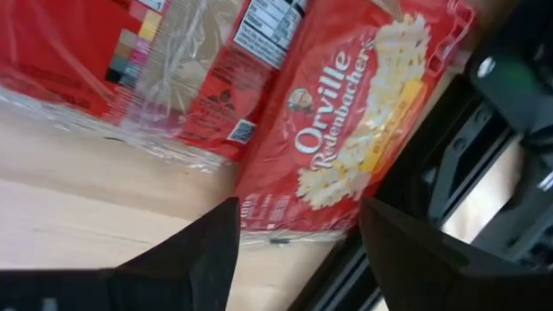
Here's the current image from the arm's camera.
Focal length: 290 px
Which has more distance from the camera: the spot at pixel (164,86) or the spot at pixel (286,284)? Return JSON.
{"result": "spot at pixel (286,284)"}
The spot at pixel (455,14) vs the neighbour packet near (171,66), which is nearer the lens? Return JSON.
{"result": "neighbour packet near (171,66)"}
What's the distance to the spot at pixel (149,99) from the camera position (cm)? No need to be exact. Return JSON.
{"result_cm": 12}
